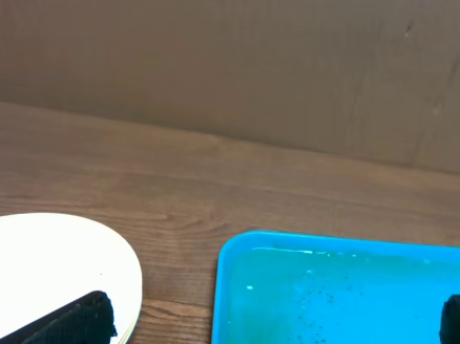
Q1. What is the remaining forward travel for the fingers to reach the blue tray near (331, 300)?
A1. Along the gripper's pointing direction, the blue tray near (331, 300) lies ahead of the fingertips by 17.1 cm.

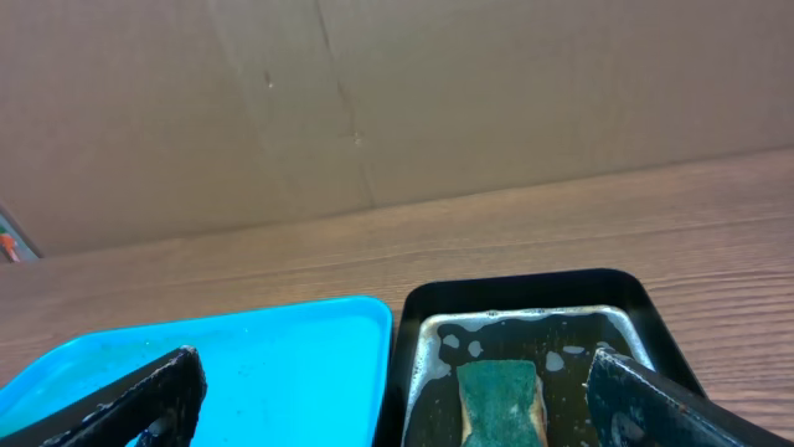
Q2. What is the remaining forward travel for the fingers to reach the sponge near (500, 383)?
A2. Along the gripper's pointing direction, the sponge near (500, 383) lies ahead of the fingertips by 12.6 cm.

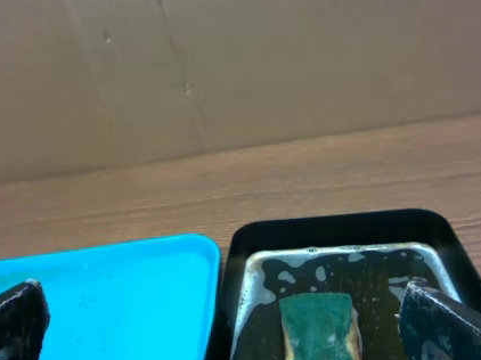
Q3. What is the remaining forward travel for the fingers to reach the sponge near (319, 313)?
A3. Along the gripper's pointing direction, the sponge near (319, 313) lies ahead of the fingertips by 12.6 cm.

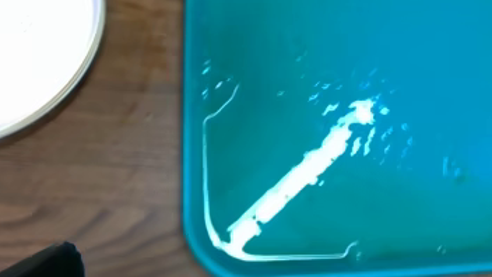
Q4. What is the remaining forward travel for the fingers to reach the blue tray near (432, 128)?
A4. Along the gripper's pointing direction, the blue tray near (432, 128) lies ahead of the fingertips by 24.2 cm.

